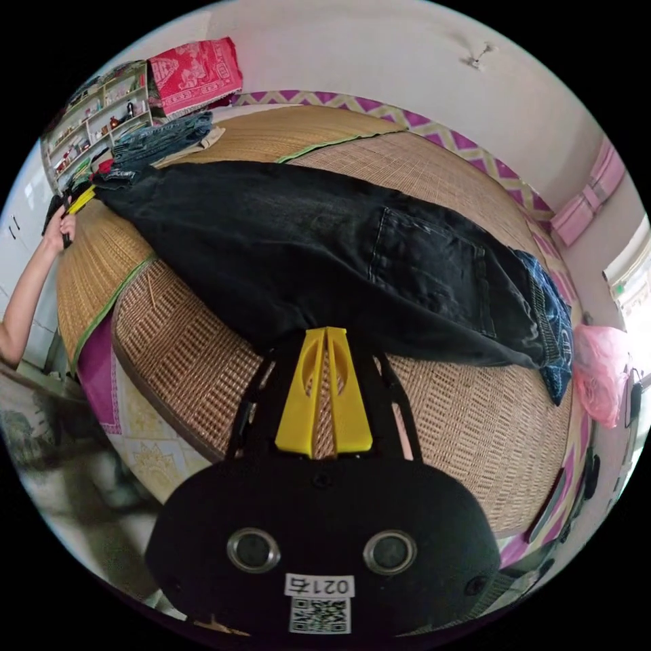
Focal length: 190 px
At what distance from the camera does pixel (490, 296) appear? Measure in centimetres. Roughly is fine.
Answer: ~23 cm
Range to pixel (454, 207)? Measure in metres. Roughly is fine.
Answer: ~0.37 m
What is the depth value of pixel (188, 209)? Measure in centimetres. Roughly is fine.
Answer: ~23 cm
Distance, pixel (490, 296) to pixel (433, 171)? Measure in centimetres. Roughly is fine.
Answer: ~61 cm
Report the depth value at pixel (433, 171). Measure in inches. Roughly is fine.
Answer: ~19 in
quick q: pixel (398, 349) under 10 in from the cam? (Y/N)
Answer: Y
